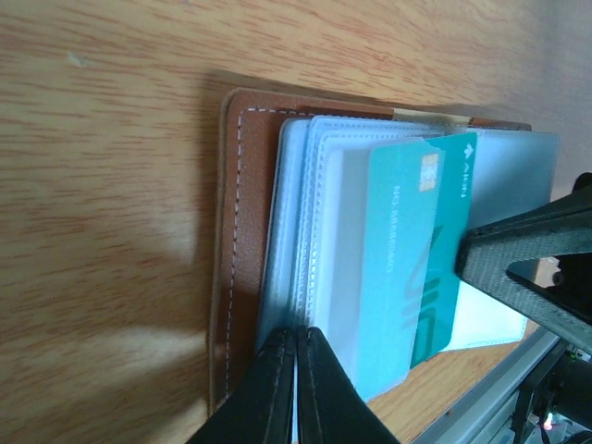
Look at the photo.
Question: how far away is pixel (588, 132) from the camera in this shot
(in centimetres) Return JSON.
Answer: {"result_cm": 28.0}

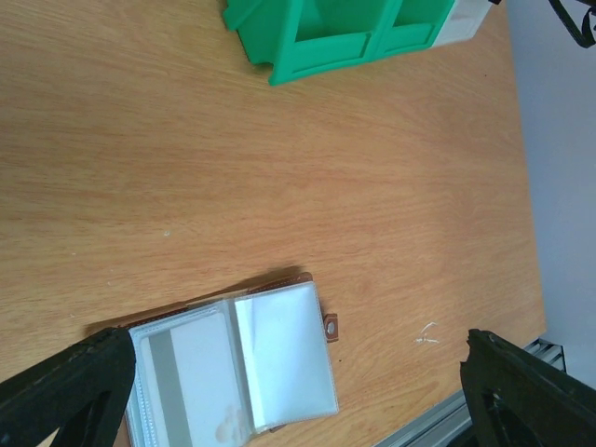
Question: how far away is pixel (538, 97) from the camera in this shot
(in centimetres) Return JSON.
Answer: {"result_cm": 65.1}

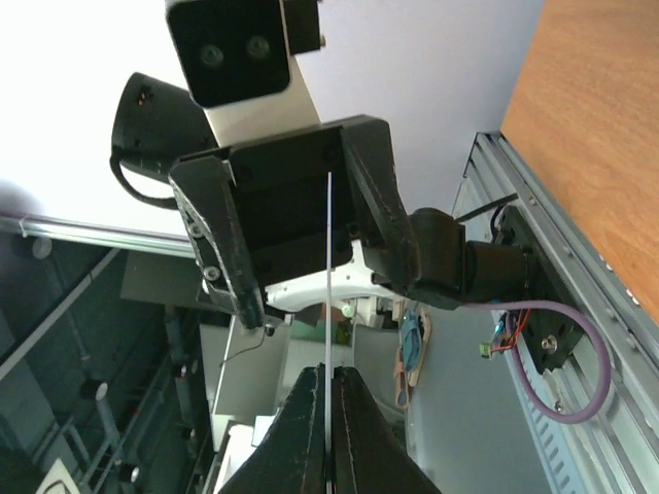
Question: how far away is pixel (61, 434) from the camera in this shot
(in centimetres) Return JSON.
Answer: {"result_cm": 313.8}

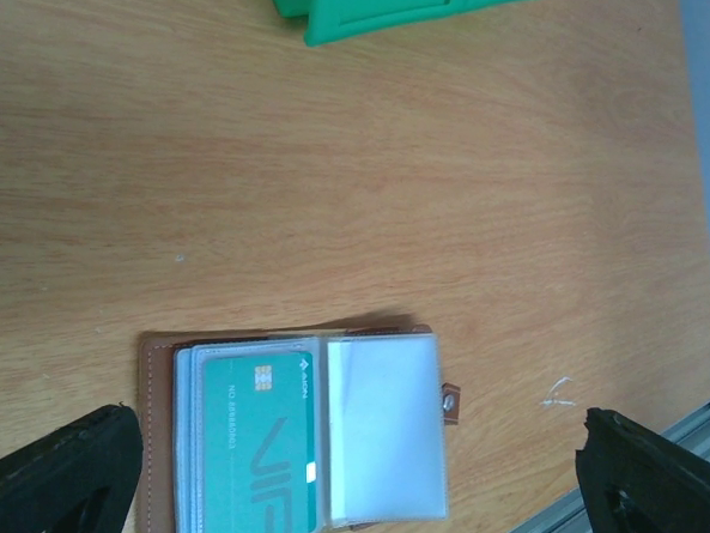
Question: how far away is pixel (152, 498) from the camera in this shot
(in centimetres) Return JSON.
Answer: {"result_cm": 18.9}

